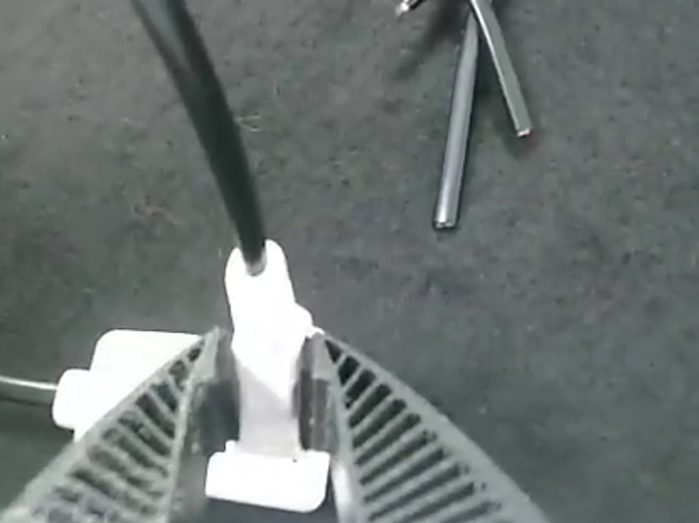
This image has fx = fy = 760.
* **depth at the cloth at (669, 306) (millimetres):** 169
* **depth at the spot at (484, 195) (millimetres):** 179
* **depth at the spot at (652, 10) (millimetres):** 192
